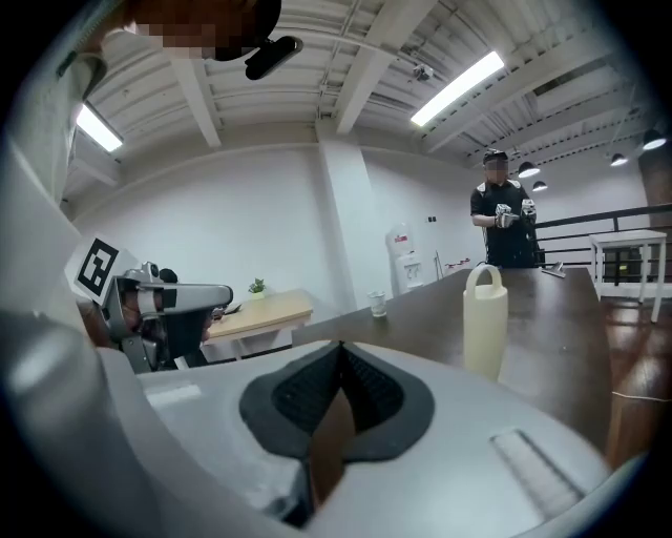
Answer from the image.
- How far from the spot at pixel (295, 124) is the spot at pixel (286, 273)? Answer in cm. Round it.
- 181 cm
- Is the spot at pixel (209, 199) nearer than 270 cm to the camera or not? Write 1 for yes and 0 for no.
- 1
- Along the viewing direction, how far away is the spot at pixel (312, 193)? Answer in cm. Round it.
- 167 cm
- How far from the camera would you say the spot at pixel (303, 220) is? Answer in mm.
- 1648 mm
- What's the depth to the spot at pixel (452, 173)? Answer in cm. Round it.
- 244 cm
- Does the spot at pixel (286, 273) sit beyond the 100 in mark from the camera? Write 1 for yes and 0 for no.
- 0
